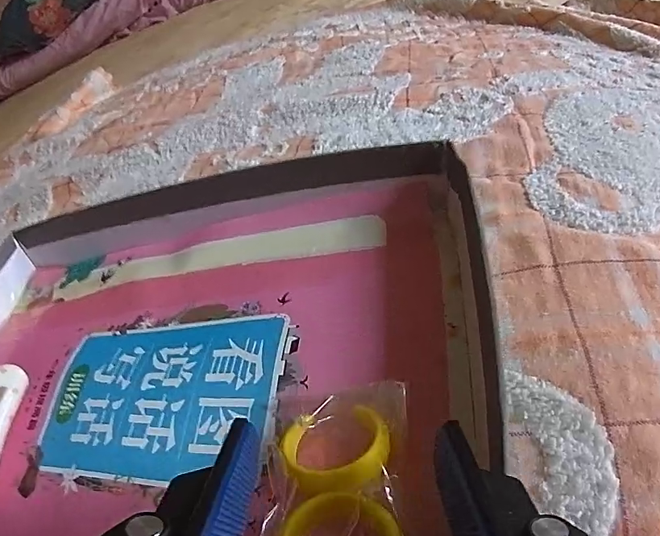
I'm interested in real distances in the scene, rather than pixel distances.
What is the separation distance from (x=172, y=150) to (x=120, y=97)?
310 millimetres

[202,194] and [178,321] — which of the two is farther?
[202,194]

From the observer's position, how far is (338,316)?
215mm

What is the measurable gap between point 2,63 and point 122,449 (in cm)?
159.4

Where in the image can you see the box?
[471, 282]

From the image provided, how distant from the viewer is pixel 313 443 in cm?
16.7

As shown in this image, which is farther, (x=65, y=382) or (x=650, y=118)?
(x=650, y=118)

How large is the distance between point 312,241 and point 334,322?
0.198 ft

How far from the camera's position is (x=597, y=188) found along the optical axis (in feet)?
0.778

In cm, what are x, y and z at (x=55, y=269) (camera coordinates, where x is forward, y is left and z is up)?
(31.8, 19.8, 0.2)

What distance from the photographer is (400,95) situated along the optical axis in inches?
15.06

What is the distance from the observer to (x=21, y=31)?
3.745 ft

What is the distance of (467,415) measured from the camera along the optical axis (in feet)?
0.527

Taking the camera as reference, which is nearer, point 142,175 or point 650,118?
point 650,118

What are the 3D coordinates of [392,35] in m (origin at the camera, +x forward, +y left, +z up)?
(0.524, -0.069, 0.270)

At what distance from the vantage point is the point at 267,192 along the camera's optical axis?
26.8cm

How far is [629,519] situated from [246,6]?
3.659 feet

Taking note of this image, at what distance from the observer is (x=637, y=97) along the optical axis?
0.311m
